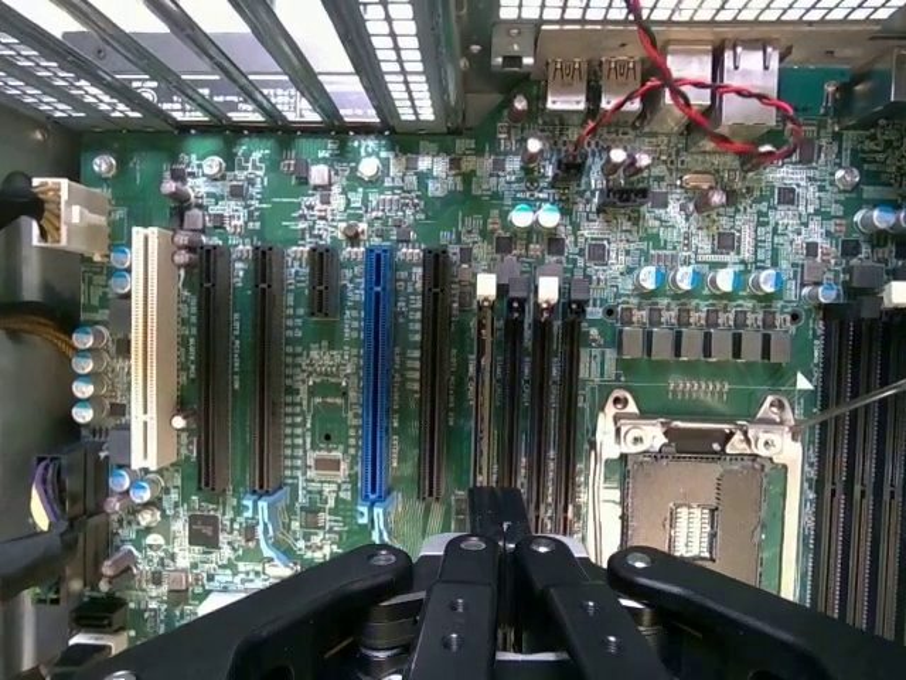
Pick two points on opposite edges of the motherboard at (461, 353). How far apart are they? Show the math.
Actual size ≈ 27.0 cm
Edges: (80, 376), (821, 333)
Size in pixels = √((821 - 80)² + (376 - 333)²) = 742 px
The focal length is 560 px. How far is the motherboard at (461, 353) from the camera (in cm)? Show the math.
Depth = focal length × actual size / size in pixels = 560 × 27.0 / 742 = 20.4 cm
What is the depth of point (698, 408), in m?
0.201
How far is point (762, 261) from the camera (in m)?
0.199
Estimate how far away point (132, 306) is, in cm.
19.3
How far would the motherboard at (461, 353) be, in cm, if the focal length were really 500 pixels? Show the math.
Depth = focal length × actual size / size in pixels = 500 × 27.0 / 742 = 18.2 cm
